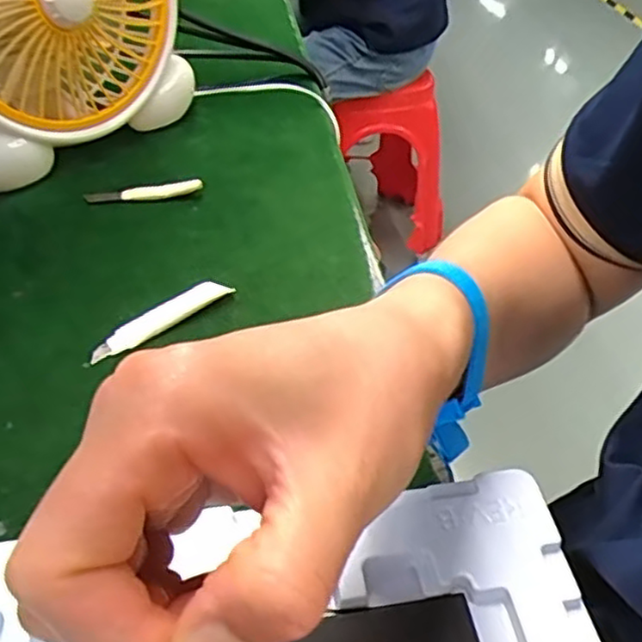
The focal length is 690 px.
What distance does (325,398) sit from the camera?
0.520ft

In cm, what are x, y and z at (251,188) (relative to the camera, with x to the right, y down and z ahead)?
(-5.3, -10.2, 52.5)

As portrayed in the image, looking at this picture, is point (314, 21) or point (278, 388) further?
point (314, 21)

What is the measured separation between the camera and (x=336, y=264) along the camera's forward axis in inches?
17.92

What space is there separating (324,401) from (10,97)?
0.541 metres

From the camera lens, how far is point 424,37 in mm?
1349

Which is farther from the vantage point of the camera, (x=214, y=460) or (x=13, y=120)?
(x=13, y=120)

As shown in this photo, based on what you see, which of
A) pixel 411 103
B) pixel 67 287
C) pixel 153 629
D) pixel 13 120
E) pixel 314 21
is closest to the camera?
pixel 153 629

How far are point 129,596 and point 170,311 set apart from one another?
0.286m

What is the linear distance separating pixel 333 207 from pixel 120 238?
0.154 meters

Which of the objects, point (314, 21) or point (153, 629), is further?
point (314, 21)

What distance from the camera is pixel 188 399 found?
0.470 feet

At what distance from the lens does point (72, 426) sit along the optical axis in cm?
35.9

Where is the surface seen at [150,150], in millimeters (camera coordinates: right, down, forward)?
(-142, -142, 570)

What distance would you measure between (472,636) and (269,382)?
154 mm

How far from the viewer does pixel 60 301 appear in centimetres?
43.0

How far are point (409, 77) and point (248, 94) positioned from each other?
83.5 cm

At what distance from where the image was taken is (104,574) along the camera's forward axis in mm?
135

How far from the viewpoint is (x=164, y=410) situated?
0.141m

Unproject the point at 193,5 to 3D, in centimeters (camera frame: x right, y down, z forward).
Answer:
(-16.3, -40.3, 87.8)

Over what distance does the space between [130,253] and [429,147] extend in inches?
46.02

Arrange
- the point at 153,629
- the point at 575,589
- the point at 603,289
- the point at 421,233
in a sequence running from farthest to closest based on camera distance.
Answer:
1. the point at 421,233
2. the point at 603,289
3. the point at 575,589
4. the point at 153,629

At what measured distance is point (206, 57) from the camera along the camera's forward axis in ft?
2.157
